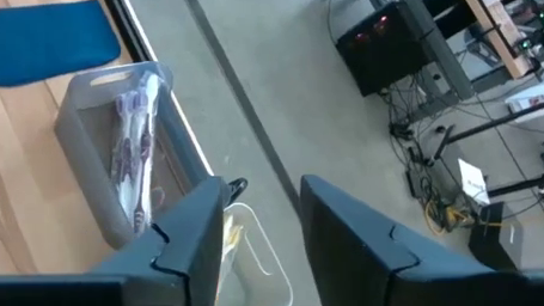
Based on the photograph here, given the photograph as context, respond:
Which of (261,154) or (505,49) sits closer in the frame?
(261,154)

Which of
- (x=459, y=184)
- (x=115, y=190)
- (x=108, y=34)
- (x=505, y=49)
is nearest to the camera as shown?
(x=115, y=190)

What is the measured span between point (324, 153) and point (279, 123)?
0.351 m

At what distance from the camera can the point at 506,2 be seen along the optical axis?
8.833 ft

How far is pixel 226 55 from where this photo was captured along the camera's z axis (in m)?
1.963

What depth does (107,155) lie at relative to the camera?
1.485ft

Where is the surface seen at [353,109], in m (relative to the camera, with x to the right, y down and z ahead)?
(0.529, -0.292, 2.630)

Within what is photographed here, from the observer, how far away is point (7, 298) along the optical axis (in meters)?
0.033

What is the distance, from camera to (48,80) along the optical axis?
44.1 cm

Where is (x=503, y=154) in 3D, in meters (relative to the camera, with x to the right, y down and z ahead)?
(2.216, 0.009, 3.969)

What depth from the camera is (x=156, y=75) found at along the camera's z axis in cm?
45.7

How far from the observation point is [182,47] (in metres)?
1.767

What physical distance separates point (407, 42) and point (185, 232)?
8.775 ft

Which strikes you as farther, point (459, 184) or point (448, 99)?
point (459, 184)

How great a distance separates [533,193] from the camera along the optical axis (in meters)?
3.056

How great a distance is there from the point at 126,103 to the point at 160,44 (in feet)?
4.330

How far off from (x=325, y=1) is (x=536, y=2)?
1.371 meters

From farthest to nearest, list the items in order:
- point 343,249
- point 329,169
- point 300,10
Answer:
point 300,10 > point 329,169 > point 343,249

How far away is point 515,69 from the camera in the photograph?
2385 mm

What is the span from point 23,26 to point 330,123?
204.6 cm

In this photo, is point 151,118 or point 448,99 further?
point 448,99

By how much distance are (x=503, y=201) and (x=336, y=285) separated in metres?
3.549

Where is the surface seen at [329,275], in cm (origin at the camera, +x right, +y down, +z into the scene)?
(1.2, 2.7, 9.0)
